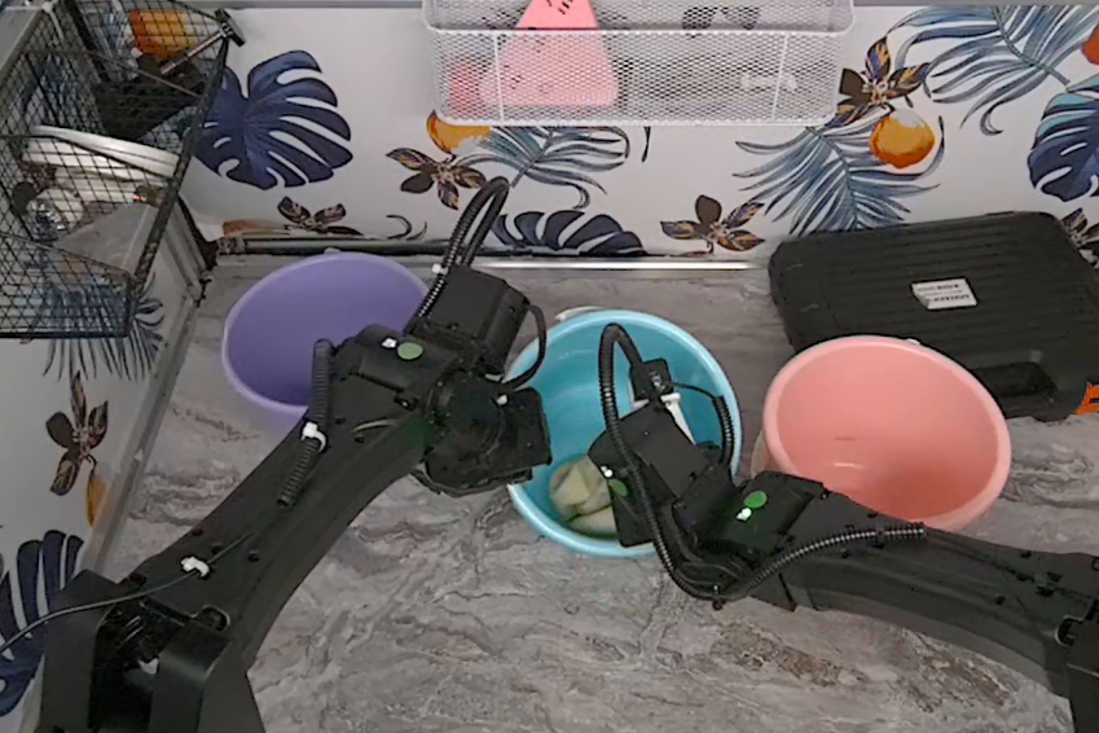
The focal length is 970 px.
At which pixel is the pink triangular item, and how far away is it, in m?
(557, 60), 0.890 m
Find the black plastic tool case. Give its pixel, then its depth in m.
(1025, 299), 1.115 m
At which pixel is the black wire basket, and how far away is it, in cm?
(43, 194), 85.0 cm
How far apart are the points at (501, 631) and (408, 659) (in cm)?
9.1
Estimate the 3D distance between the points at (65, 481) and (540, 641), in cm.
52.5
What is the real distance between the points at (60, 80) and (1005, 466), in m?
0.997
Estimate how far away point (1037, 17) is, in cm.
99.8
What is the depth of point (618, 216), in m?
1.233
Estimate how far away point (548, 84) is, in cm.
90.7
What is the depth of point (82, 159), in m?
0.805
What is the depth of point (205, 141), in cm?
113.6
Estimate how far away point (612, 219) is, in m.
1.235
